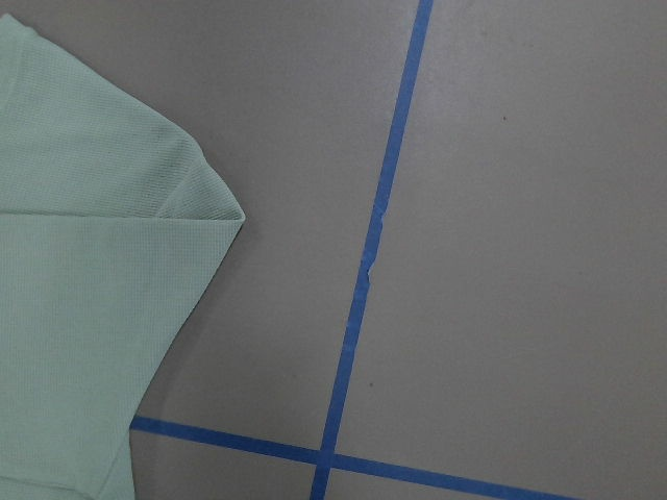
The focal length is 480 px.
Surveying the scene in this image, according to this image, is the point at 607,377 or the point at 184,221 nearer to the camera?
the point at 184,221

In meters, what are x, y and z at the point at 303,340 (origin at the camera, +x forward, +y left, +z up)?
(0.337, 0.022, -0.064)

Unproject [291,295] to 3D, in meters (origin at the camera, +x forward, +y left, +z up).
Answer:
(0.338, 0.030, -0.033)

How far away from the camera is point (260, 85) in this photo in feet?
1.126

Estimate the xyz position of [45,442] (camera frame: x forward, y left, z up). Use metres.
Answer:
(0.317, 0.191, -0.128)

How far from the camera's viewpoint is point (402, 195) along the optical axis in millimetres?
345

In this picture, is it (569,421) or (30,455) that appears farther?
(569,421)

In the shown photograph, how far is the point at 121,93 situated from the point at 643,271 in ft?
1.295

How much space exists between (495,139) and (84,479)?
36.3 centimetres

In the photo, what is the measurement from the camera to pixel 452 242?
34.6 cm

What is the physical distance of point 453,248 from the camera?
346 mm

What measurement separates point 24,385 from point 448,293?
0.969 ft

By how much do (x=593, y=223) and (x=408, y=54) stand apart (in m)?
0.183

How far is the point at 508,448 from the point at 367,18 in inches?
12.79

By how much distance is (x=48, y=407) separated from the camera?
1.049ft

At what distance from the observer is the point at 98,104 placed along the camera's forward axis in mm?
333

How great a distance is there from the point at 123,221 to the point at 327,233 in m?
0.140

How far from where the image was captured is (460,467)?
0.339 m

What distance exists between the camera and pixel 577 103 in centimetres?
35.6

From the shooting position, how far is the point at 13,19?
33.0 cm
